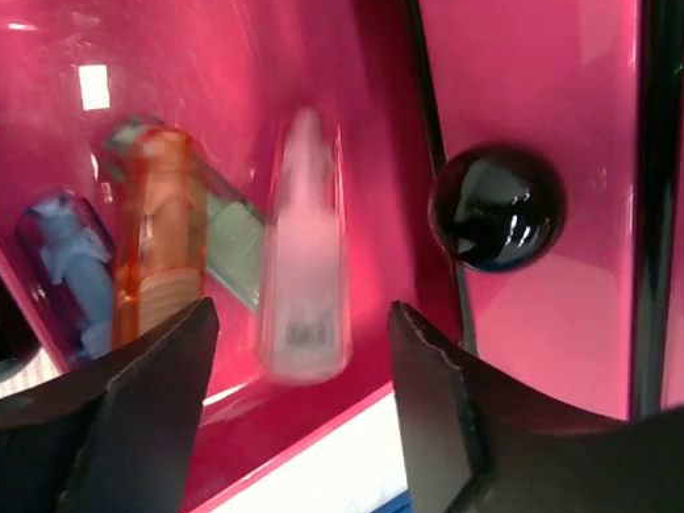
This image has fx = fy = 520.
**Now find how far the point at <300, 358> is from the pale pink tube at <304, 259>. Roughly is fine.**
3 cm

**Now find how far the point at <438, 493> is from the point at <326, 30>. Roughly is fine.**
14 cm

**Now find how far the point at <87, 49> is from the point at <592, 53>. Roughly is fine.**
13 cm

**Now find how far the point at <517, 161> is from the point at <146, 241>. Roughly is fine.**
9 cm

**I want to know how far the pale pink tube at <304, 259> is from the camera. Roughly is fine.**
It's about 14 cm away.

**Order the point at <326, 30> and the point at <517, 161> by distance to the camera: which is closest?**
The point at <517, 161> is nearer the lens.

